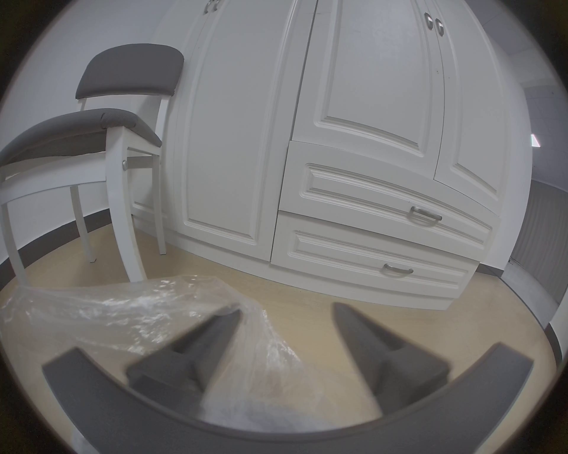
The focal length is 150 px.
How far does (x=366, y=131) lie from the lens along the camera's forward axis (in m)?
0.307

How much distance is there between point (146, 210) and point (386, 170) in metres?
0.897

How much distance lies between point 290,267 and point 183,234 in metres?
0.435

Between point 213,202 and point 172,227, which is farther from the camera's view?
point 172,227

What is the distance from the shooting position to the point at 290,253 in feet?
1.506

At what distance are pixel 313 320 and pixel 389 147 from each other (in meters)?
0.500

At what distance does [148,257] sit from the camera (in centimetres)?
47.6

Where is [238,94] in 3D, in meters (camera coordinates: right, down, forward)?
(-0.123, -0.364, 0.329)

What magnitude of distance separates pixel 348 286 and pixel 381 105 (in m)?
0.528

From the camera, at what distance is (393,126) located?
11.22 inches

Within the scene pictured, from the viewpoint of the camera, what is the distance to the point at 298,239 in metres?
0.438

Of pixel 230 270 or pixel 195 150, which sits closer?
pixel 195 150

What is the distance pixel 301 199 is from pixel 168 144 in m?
0.501

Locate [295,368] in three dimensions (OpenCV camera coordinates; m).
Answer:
(0.026, 0.304, 0.259)

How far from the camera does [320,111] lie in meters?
0.312

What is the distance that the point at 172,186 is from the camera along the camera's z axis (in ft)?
1.544

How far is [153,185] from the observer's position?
411 millimetres

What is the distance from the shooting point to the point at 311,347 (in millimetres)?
313

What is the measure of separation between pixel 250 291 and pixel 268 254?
0.133 m

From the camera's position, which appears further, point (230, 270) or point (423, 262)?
point (230, 270)

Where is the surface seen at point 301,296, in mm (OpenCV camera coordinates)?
(60, 226, 480)
